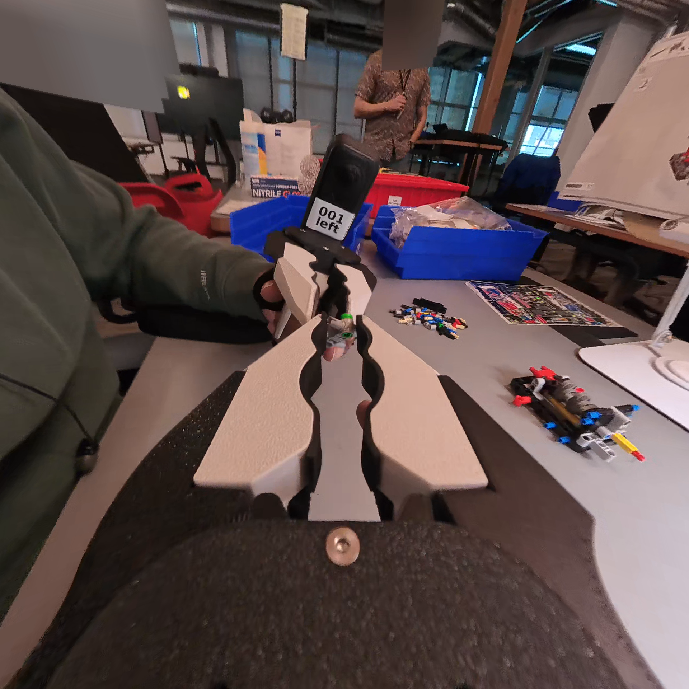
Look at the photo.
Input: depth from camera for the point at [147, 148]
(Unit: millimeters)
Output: 3698 mm.
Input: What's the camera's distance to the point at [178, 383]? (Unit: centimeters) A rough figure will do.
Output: 29 cm.
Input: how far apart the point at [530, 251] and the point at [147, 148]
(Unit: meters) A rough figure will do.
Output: 4.85 m.
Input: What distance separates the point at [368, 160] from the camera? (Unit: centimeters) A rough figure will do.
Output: 23 cm.
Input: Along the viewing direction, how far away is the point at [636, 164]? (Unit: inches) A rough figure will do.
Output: 14 in.
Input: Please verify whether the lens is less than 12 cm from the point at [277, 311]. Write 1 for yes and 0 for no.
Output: 0
